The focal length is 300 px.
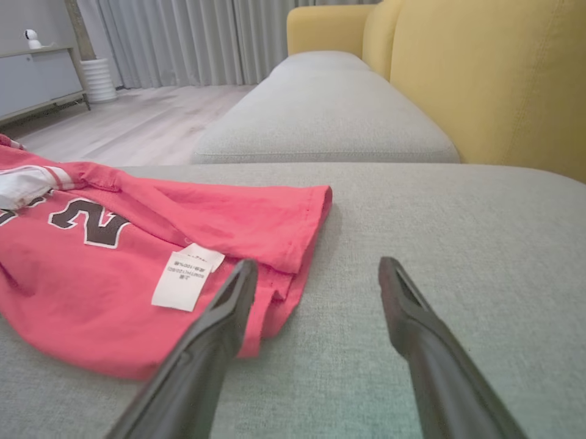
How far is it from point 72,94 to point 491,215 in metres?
3.212

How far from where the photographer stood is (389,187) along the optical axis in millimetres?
329

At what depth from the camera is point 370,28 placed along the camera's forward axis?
6.709ft

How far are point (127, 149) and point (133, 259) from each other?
5.818 ft

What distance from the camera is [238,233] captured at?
238mm

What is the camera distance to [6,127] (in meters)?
2.346

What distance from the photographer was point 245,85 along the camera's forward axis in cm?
352.6

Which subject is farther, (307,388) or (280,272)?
(280,272)

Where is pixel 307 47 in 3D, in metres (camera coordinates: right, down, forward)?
(0.127, -1.413, 2.562)

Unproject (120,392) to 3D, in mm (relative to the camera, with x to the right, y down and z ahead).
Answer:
(-89, 90, 152)

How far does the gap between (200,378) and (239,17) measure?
3928 mm

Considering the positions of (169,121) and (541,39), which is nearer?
(541,39)

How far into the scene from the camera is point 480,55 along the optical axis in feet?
1.846

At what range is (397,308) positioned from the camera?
8.1cm

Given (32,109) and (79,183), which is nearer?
(79,183)

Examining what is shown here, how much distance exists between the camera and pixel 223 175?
378 mm

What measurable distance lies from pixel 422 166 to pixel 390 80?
1297mm

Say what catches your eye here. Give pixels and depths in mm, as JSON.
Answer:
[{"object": "garment", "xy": [105, 263], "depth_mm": 218}, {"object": "yellow backrest", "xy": [532, 73], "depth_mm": 438}]
